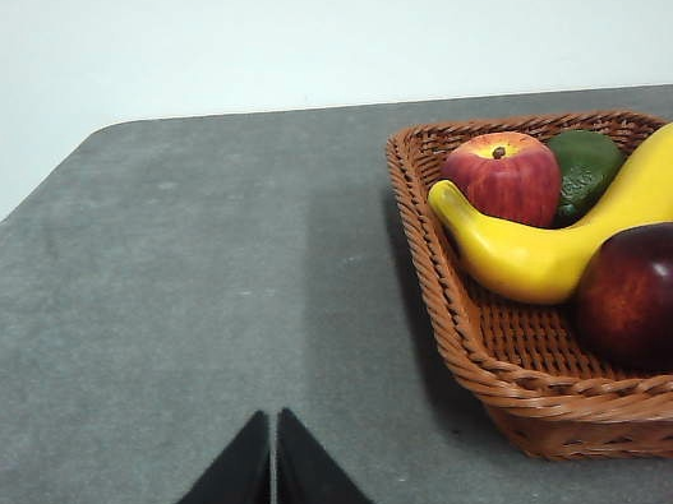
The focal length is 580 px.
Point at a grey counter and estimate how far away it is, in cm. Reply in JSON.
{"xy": [175, 300], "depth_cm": 37.4}
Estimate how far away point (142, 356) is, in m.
0.33
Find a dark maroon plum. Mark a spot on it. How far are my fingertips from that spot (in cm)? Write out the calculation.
Where the fingertips would meet: pixel (278, 426), depth ≈ 12.3 cm
Dark maroon plum: pixel (631, 295), depth ≈ 25.1 cm
Ahead = object depth - fingertip depth = 25.1 - 12.3 = 12.8 cm
Right of the fingertips ≈ 15.3 cm
Down from the fingertips ≈ -2.6 cm
Straight-line distance = sqrt(ahead^2 + right^2 + down^2) = sqrt(12.8^2 + 15.3^2 + (-2.6)^2) = 20.1 cm
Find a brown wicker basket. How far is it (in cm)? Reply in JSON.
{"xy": [521, 396], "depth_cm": 20.2}
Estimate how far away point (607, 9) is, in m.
0.63
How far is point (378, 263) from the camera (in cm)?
39.2
